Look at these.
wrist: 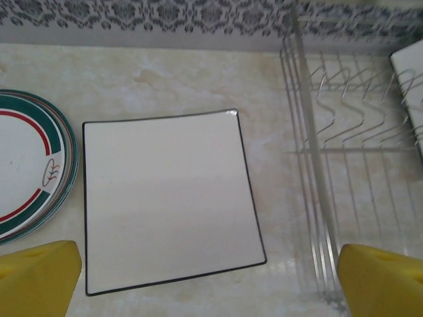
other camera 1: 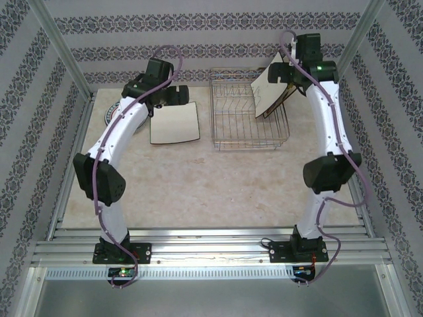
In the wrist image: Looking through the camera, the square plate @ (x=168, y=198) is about 352 mm away.
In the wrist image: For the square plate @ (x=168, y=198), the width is 222 mm.
